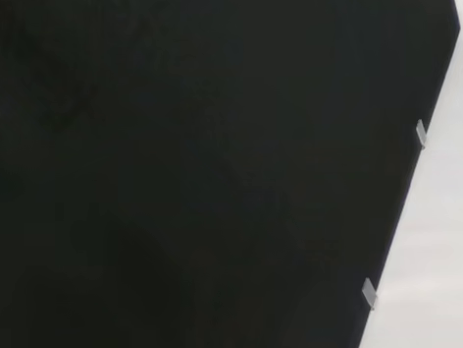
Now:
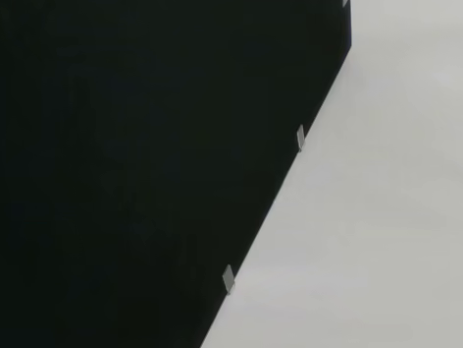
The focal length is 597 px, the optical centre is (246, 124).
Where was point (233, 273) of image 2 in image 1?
[374, 287]
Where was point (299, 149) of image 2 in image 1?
[422, 147]
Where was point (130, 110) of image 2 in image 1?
[233, 128]
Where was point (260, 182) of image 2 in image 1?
[385, 186]
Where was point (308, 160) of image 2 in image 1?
[434, 156]
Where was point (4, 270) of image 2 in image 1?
[133, 306]
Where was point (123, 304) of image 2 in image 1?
[260, 329]
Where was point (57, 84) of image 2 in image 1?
[154, 111]
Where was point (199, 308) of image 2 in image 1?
[343, 327]
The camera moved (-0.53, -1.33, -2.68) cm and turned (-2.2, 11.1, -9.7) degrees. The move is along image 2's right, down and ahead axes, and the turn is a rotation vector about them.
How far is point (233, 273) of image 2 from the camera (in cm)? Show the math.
Same point in image 1: (374, 287)
Lens distortion: small
Corrected for the turn = (374, 287) rotated by (2.2, -11.1, 9.7) degrees = (230, 269)
Disparity in y = 269 - 273 = -4 px, too small to triangulate
Depth by eye ≈ 80.6 cm
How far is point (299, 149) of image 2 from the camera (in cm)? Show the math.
Same point in image 1: (422, 147)
Lens distortion: small
Corrected for the turn = (422, 147) rotated by (2.2, -11.1, 9.7) degrees = (298, 142)
Disparity in y = 142 - 149 = -7 px, too small to triangulate
Depth by eye ≈ 96.3 cm
